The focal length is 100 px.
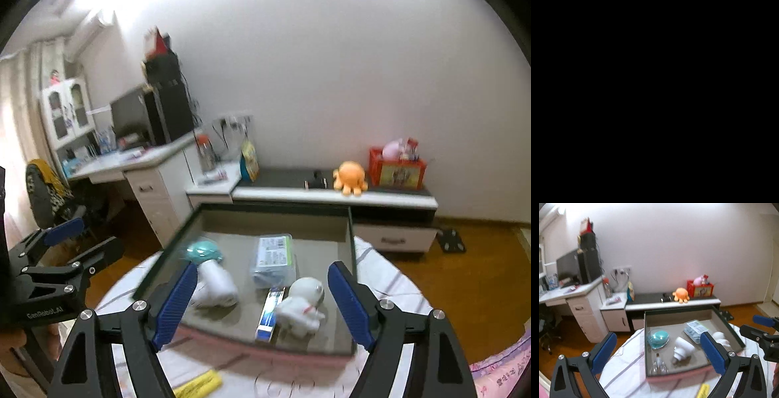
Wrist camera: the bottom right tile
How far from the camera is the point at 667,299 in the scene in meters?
1.14

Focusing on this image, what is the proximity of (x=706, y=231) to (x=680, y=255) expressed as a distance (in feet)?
1.83

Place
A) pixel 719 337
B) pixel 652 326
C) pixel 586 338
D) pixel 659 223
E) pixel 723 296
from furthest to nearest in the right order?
pixel 723 296 → pixel 586 338 → pixel 659 223 → pixel 652 326 → pixel 719 337

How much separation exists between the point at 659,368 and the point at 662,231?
1288mm

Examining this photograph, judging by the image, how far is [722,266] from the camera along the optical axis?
1285 millimetres

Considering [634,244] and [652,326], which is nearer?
[652,326]

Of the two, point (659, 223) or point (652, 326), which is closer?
point (652, 326)

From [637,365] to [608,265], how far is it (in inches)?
49.34

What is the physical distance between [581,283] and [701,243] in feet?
5.09

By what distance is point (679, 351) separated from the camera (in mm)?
228

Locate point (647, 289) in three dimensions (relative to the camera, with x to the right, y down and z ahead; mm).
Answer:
(-150, -148, 1351)

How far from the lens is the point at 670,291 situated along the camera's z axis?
1393 mm

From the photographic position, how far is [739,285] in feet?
4.85

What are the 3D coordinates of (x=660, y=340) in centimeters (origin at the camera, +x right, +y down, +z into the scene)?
(0.3, 11.5, 27.3)

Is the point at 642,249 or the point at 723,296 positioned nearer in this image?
the point at 642,249

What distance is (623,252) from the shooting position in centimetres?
108.4

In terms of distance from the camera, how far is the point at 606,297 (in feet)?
3.87

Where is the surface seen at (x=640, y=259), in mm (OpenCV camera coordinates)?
(-223, -508, 1156)

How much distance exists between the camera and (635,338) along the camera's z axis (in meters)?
0.32

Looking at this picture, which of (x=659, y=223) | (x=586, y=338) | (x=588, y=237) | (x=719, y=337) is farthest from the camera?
(x=586, y=338)

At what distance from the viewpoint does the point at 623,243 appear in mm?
1034

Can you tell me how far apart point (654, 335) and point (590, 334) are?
110.2cm

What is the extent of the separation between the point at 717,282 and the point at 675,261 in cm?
78.0
